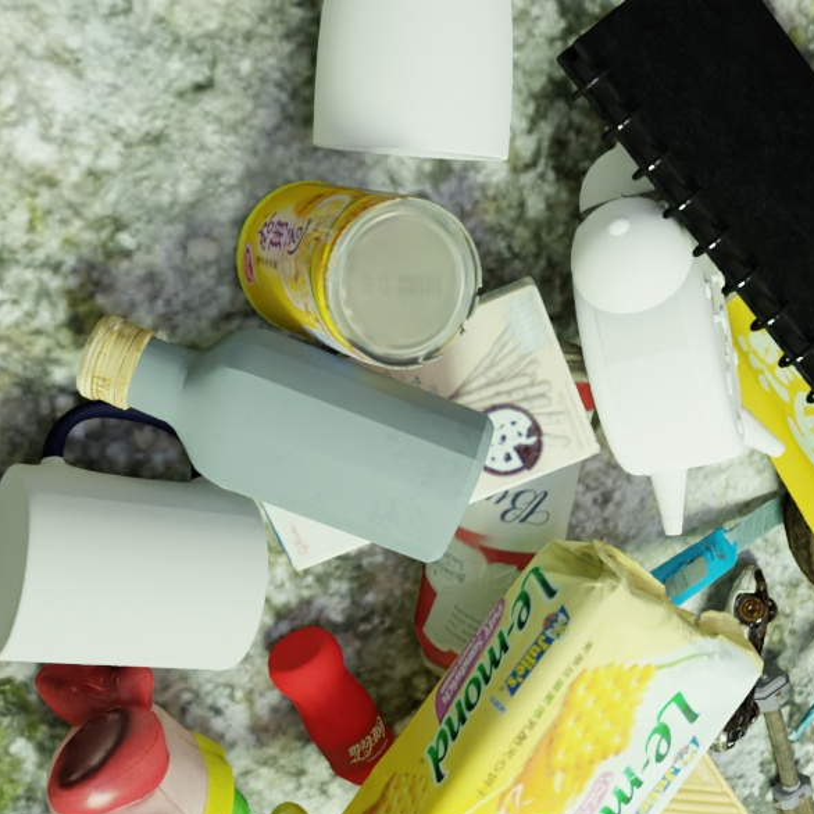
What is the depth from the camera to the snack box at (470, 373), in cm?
56.6
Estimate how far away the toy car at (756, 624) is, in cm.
76.0
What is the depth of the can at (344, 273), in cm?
52.4
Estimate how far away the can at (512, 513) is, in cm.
62.7
